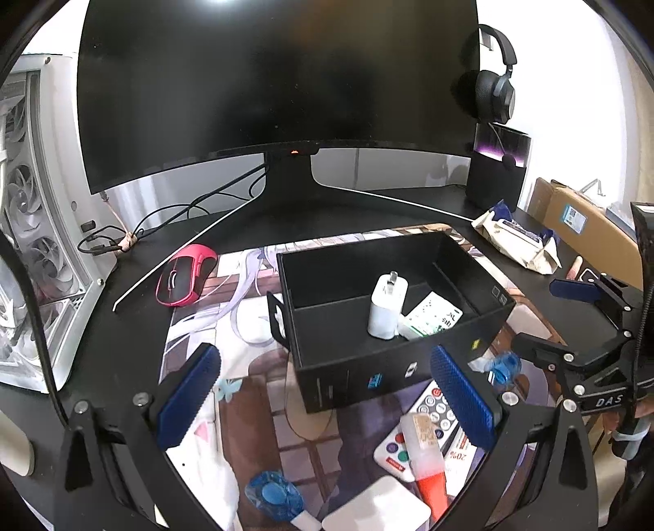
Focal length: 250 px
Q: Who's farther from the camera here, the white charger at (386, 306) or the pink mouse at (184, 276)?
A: the pink mouse
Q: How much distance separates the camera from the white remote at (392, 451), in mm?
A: 138 mm
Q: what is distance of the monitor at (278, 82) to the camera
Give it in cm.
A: 22.9 cm
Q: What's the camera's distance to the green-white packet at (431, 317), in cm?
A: 21.6 cm
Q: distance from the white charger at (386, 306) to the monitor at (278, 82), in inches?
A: 10.8 in
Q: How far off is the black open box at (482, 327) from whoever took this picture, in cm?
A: 15.7 cm
